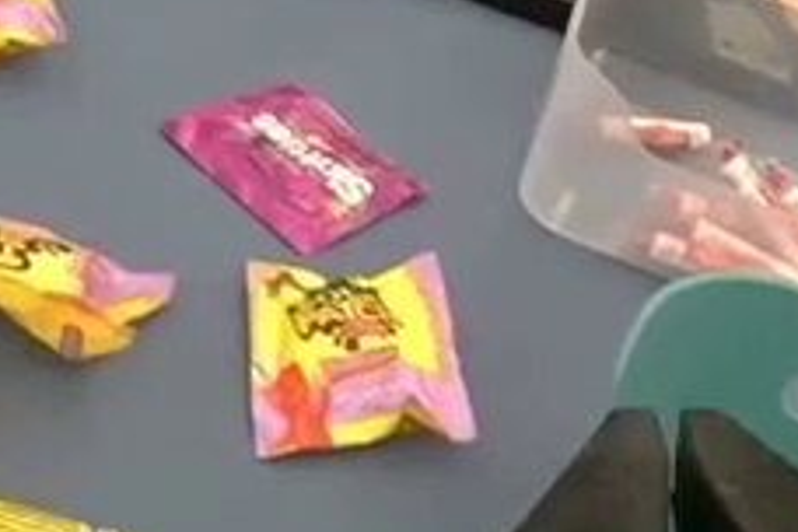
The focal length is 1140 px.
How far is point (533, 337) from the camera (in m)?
0.43
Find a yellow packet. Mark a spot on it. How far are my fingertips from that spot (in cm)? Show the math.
Where the fingertips would meet: pixel (675, 454), depth ≈ 10.9 cm
Yellow packet: pixel (78, 302), depth ≈ 32.5 cm
Forward = object depth − fingertip depth = 32.5 − 10.9 = 21.6 cm
Right of the fingertips ≈ -15.0 cm
Down from the fingertips ≈ -0.6 cm
Total distance = √(forward² + right² + down²) = √(21.6² + (-15.0)² + (-0.6)²) = 26.3 cm
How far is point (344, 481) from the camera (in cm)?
35.1
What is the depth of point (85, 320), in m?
0.33
